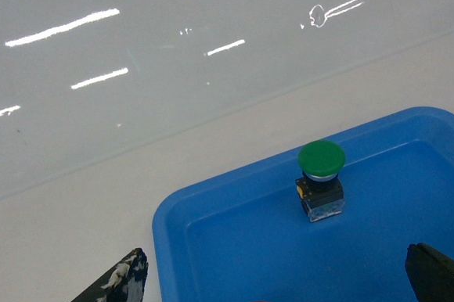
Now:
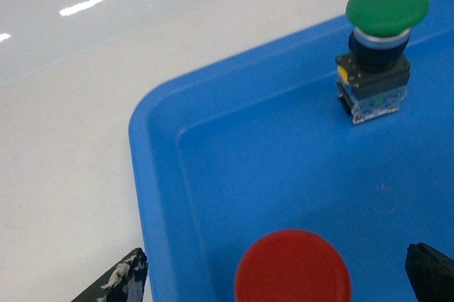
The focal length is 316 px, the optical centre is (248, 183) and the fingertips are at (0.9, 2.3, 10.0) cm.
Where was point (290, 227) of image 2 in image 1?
[262, 299]
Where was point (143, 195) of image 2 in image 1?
[162, 274]
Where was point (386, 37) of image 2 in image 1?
[322, 176]
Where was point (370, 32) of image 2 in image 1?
[313, 173]
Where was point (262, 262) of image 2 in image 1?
out of view
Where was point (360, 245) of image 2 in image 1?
out of view
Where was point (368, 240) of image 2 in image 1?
out of view
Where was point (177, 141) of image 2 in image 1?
[185, 232]
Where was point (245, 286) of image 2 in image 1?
out of view
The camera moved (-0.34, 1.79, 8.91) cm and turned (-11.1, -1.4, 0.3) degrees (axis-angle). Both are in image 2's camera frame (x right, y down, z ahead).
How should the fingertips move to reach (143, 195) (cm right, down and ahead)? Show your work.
In image 1: (162, 274)
Lens distortion: small
Corrected for the turn = (162, 274) rotated by (11.1, 1.4, -0.3) degrees = (173, 211)
Parallax in x = 173 - 143 = 30 px
Pixels from centre = 173 - 248 = -75 px
Depth = (focal length × move right - pixels from centre × move ahead) / parallax = (316 × (-0.34) - (-75) × 8.91) / 30 = (-107.44 - (-668.25)) / 30 = 560.81 / 30 = 18.7 cm
Right of the camera = (x - centre x) × depth / focal length = (143 - 248) × 18.7 / 316 = -6.2 cm
Down from the camera = (y - centre y) × depth / focal length = (195 - 183) × 18.7 / 316 = 0.7 cm
From the fingertips = (right, down, depth) - fingertips = (-6.2, 0.7, 18.7) - (0.9, 2.3, 10.0) = (-7.1, -1.6, 8.7) cm
Between the fingers? no
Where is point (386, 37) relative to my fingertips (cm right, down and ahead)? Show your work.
In image 1: (322, 176)
Lens distortion: small
Corrected for the turn = (322, 176) rotated by (11.1, 1.4, -0.3) degrees = (332, 113)
Parallax in y = 113 - 37 = 76 px
Pixels from centre = 113 - 183 = -70 px
Depth = (focal length × move down - pixels from centre × move ahead) / parallax = (316 × 1.79 - (-70) × 8.91) / 76 = (565.64 - (-623.7)) / 76 = 1189.34 / 76 = 15.6 cm
Right of the camera = (x - centre x) × depth / focal length = (386 - 248) × 15.6 / 316 = 6.8 cm
Down from the camera = (y - centre y) × depth / focal length = (37 - 183) × 15.6 / 316 = -7.2 cm
From the fingertips = (right, down, depth) - fingertips = (6.8, -7.2, 15.6) - (0.9, 2.3, 10.0) = (5.9, -9.5, 5.6) cm
Between the fingers? no
